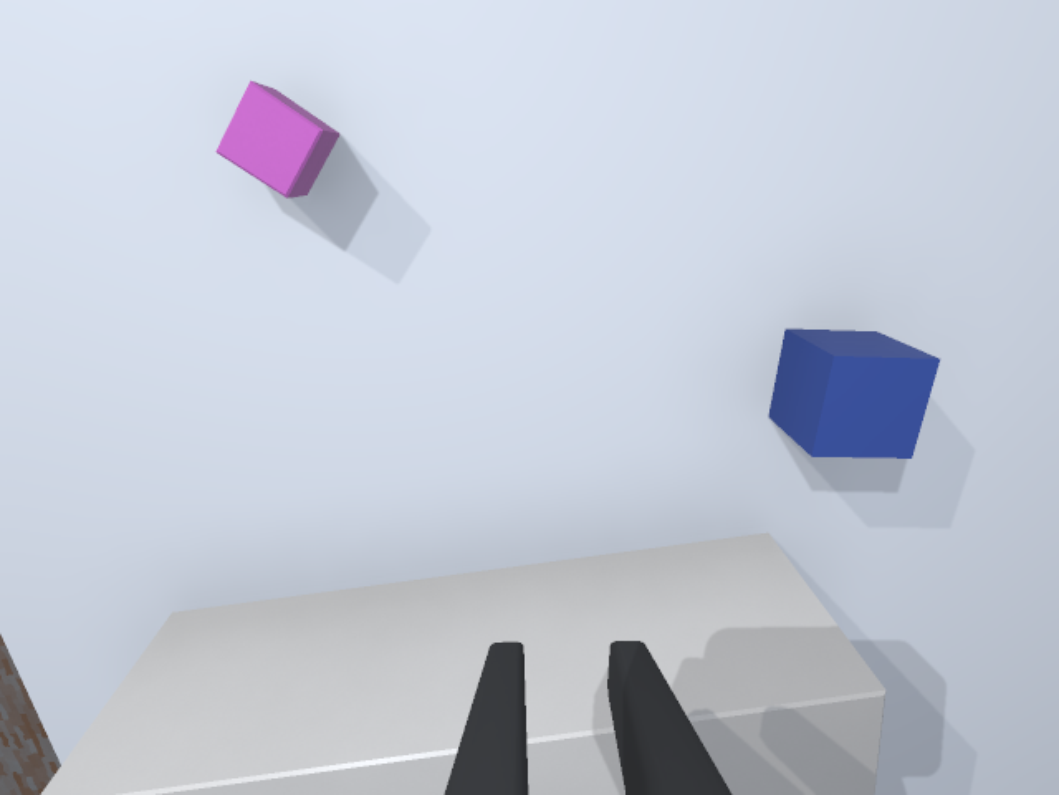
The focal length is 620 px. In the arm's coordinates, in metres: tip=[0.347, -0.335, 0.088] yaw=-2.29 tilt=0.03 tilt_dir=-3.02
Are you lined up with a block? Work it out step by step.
Block: pixel (851, 393)
Where the gripper would land: (531, 425)
Error right in the picture ≈ 0.084 m
Error up in the picture ≈ 0.021 m
Picture right, in the arm's axes = (cos(yaw), sin(yaw)) = (cos(-2.29), sin(-2.29)) = (-0.659, -0.752)
Picture up, in the arm's axes = (-sin(yaw), cos(yaw)) = (0.752, -0.659)
Move = error right * picture right + error up * picture up = 0.084 * (-0.659, -0.752) + 0.021 * (0.752, -0.659) = (-0.040, -0.077) m
Goal = tip + move = (0.347, -0.335) + (-0.040, -0.077) = (0.307, -0.412) m
Distance to move = sqrt((-0.040)^2 + (-0.077)^2) = 0.087 m
Lined up (within 0.02 m)? 0.087 >= 0.02, so no
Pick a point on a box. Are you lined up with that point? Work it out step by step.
Box: pixel (421, 661)
Where the gripper would land: (531, 425)
Error right in the picture ≈ -0.033 m
Error up in the picture ≈ -0.056 m
Picture right, in the arm's axes = (cos(yaw), sin(yaw)) = (cos(-2.29), sin(-2.29)) = (-0.659, -0.752)
Picture up, in the arm's axes = (-sin(yaw), cos(yaw)) = (0.752, -0.659)
Move = error right * picture right + error up * picture up = -0.033 * (-0.659, -0.752) + (-0.056) * (0.752, -0.659) = (-0.020, 0.062) m
Goal = tip + move = (0.347, -0.335) + (-0.020, 0.062) = (0.327, -0.273) m
Distance to move = sqrt((-0.020)^2 + 0.062^2) = 0.065 m
Lined up (within 0.02 m)? 0.065 >= 0.02, so no
